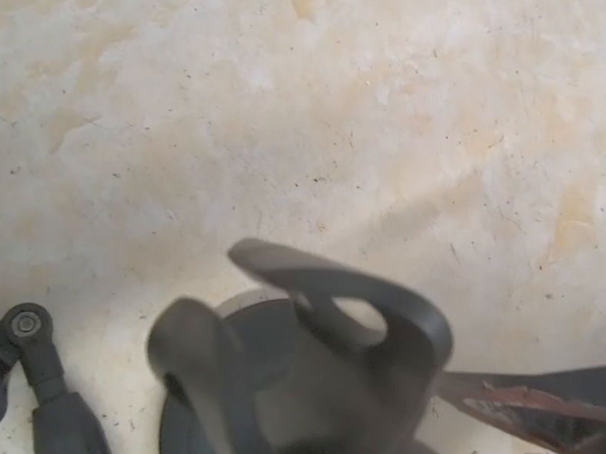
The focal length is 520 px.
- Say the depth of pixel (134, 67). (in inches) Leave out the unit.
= 10.9
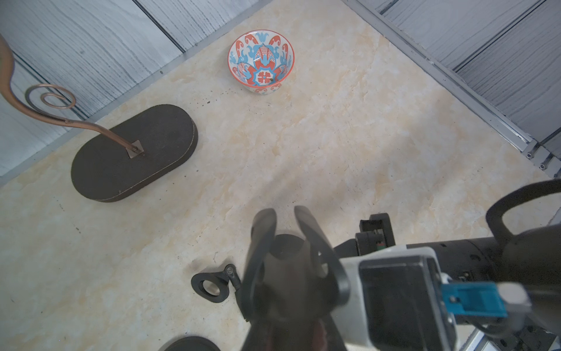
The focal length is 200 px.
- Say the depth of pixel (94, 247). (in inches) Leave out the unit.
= 12.8
